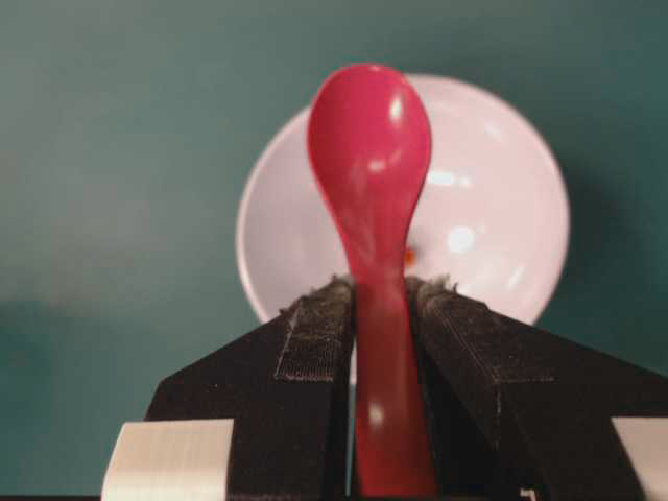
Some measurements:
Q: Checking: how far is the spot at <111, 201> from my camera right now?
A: ~43.8 cm
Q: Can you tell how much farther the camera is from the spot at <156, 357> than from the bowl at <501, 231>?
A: ~5.2 cm
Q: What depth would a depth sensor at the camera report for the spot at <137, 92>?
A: ~46.0 cm
